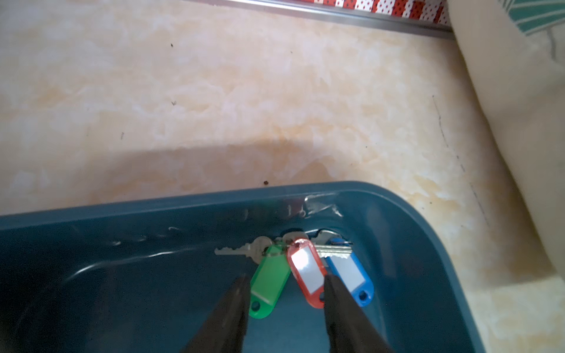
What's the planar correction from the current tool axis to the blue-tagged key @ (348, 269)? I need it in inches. 1.9in to the right, 1.5in down.
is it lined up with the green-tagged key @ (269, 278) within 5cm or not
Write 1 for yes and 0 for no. 1
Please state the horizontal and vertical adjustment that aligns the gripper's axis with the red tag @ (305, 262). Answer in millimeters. 14mm to the right, 29mm down.
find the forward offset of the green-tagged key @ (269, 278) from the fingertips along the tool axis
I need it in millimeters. 30mm.
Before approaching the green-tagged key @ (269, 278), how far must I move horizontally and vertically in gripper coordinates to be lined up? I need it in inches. 0.4in to the left, 1.4in down.
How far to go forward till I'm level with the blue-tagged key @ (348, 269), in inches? 1.6in.
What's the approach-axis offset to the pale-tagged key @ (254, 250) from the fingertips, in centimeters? 4.3cm.
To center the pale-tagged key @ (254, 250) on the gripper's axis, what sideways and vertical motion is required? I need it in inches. 0.9in to the left, 0.9in down.
